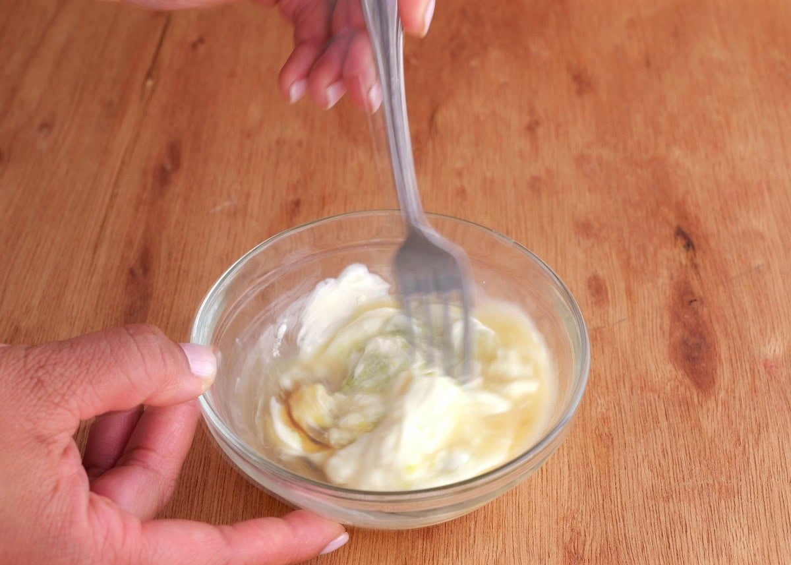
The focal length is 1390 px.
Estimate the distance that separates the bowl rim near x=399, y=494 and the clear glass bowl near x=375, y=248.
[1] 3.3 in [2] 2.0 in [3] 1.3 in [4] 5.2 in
4
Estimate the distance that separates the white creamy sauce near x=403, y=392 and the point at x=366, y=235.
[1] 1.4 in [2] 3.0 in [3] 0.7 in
2
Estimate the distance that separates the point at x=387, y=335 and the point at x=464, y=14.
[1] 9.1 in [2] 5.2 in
1
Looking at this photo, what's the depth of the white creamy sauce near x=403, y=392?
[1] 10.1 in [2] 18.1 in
2
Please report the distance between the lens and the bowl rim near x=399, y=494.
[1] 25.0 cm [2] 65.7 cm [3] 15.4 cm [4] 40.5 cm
4
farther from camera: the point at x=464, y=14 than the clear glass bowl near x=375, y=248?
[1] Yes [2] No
1
